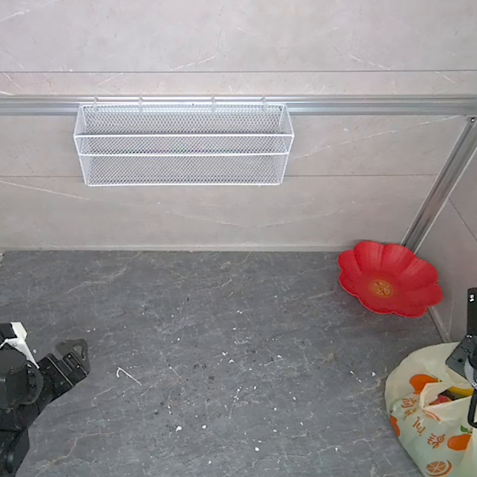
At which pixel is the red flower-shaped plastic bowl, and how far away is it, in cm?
(386, 278), 116.8 cm
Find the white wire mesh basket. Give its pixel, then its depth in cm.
(210, 150), 95.7 cm
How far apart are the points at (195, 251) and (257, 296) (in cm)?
22.3
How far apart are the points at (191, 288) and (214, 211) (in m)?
0.215
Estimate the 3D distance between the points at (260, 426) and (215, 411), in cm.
9.7
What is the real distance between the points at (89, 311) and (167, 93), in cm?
53.3
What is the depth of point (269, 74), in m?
0.900
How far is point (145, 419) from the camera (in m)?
0.924
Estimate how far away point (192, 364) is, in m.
1.003
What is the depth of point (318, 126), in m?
0.996
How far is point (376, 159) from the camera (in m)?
1.053
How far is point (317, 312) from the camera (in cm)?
110.3
